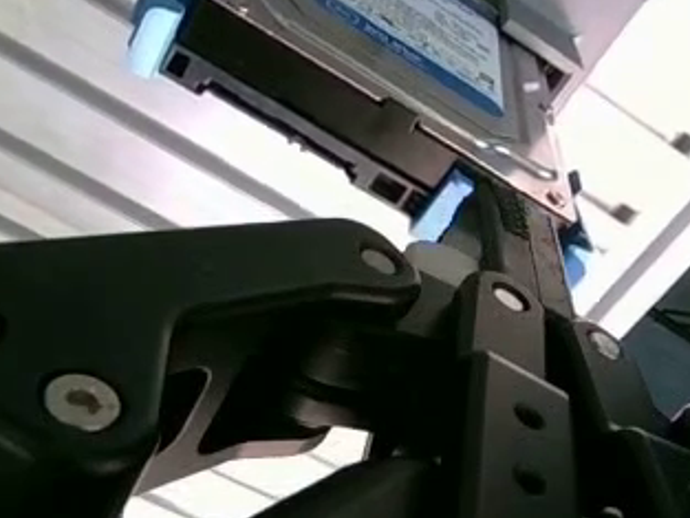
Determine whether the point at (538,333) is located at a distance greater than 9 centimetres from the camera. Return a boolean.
true
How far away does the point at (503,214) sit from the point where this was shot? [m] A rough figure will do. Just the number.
0.15
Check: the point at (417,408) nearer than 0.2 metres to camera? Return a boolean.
true
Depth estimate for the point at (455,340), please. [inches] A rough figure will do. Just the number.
4
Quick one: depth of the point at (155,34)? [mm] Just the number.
185
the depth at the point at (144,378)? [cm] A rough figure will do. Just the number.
8
